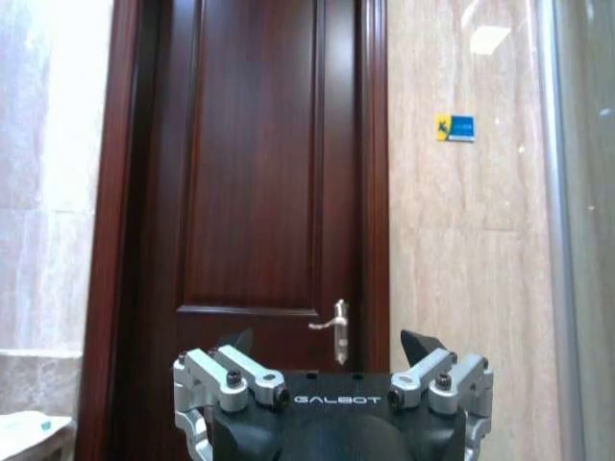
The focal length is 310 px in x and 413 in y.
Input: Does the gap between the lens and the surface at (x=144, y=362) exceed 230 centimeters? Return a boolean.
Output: false
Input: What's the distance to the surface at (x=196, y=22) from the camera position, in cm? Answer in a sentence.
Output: The surface at (x=196, y=22) is at a depth of 103.2 centimeters.
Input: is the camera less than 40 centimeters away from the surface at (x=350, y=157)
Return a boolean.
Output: false
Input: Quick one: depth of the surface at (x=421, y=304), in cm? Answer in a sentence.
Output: The surface at (x=421, y=304) lies at roughly 87.5 centimeters from the camera.
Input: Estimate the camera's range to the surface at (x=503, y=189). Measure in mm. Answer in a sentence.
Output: Seen from the camera, the surface at (x=503, y=189) lies at a depth of 934 millimeters.
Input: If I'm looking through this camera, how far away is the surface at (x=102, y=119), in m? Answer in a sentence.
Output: The surface at (x=102, y=119) lies at roughly 0.890 meters from the camera.
